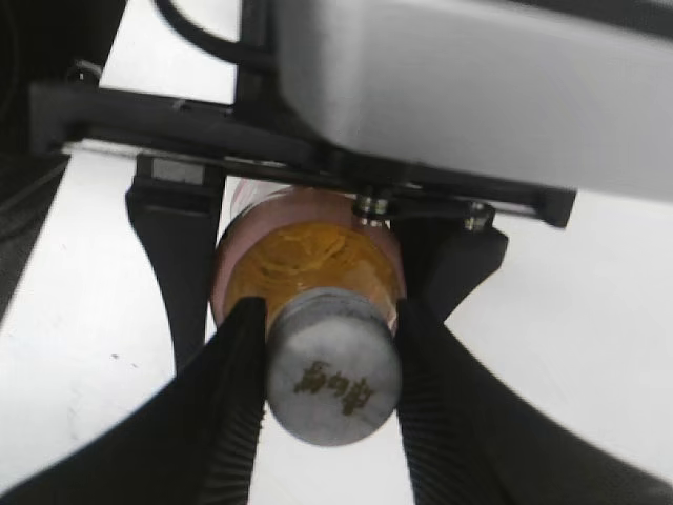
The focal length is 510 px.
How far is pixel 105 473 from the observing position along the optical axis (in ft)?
0.198

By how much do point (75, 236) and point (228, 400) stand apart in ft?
0.829

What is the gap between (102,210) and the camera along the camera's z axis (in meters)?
0.296

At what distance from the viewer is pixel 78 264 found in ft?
0.983

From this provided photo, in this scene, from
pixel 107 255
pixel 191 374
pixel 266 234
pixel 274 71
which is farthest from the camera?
pixel 107 255

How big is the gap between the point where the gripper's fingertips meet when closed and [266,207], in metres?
0.047

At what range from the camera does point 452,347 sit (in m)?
0.095

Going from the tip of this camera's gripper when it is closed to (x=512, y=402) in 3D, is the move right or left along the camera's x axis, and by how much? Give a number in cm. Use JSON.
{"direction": "right", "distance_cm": 2.7}

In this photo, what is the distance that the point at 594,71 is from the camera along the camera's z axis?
2.54 inches

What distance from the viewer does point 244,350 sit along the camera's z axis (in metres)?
0.095

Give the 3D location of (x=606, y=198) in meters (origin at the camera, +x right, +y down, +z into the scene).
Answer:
(0.180, -0.023, 0.351)

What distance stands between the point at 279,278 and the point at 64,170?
215mm

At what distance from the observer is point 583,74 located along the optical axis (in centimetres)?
6.5

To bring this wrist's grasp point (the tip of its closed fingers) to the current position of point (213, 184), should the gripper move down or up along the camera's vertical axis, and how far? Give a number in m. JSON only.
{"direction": "up", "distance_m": 0.039}

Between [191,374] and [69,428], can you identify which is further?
[69,428]

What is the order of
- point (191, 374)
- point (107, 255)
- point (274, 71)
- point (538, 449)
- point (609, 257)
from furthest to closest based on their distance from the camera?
point (609, 257) → point (107, 255) → point (274, 71) → point (191, 374) → point (538, 449)

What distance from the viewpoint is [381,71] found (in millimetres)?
62

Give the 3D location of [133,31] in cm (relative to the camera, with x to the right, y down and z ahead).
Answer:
(-11.1, -10.9, 28.1)

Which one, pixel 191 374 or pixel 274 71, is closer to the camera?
pixel 191 374

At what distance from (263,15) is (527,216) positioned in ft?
0.339

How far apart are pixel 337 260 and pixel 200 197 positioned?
0.039 meters

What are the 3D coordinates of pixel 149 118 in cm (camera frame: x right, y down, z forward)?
(-4.6, -2.8, 12.6)

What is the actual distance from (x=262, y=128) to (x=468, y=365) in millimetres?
71

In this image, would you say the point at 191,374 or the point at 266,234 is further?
the point at 266,234

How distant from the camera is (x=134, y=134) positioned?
0.430ft

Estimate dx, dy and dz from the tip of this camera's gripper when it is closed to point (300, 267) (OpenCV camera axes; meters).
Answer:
(-0.009, -0.016, 0.013)
